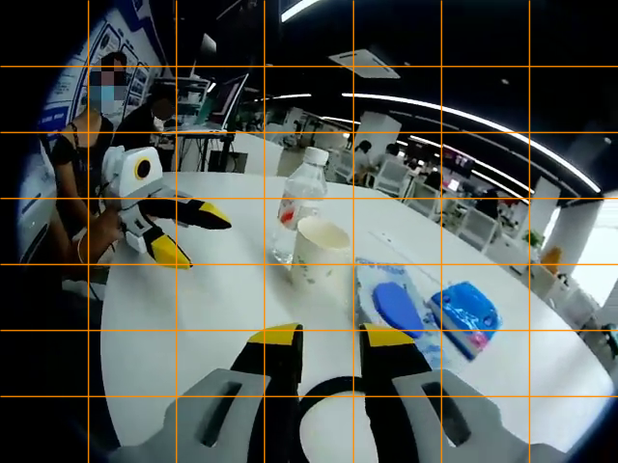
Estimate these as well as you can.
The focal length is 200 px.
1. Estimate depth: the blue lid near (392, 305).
265 millimetres.
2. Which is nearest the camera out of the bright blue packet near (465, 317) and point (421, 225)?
The bright blue packet near (465, 317).
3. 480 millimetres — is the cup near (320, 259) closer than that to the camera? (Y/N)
Y.
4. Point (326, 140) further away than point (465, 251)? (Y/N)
Y.
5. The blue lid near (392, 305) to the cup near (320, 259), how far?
122 millimetres.
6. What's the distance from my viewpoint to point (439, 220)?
2664 millimetres.
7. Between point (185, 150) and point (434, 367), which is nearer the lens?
Point (434, 367).
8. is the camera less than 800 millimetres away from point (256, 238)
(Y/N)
Y.
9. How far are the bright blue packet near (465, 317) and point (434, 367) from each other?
111 millimetres.
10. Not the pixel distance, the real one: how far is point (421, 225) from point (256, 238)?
683 millimetres.
